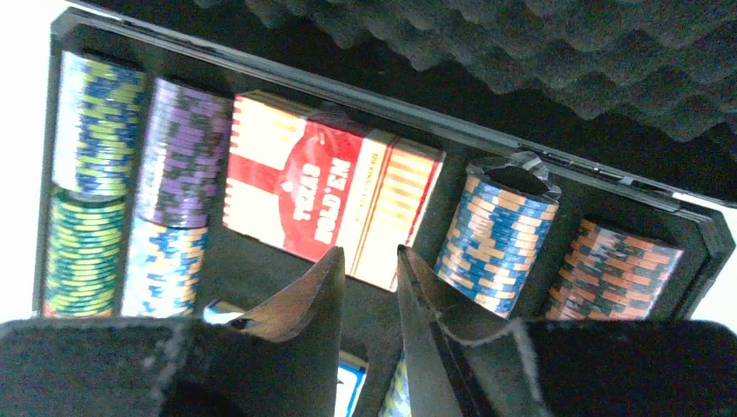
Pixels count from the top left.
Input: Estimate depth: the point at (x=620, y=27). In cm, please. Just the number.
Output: 10.1
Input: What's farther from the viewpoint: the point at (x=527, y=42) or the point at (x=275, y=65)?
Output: point at (x=275, y=65)
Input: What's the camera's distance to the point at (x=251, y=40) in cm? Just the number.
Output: 16.4
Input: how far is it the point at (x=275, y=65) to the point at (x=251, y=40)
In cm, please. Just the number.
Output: 1.4
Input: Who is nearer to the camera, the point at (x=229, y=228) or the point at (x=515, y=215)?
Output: point at (x=515, y=215)
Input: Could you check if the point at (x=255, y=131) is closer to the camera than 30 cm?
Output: Yes
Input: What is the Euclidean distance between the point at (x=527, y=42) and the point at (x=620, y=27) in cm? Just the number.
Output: 2.6
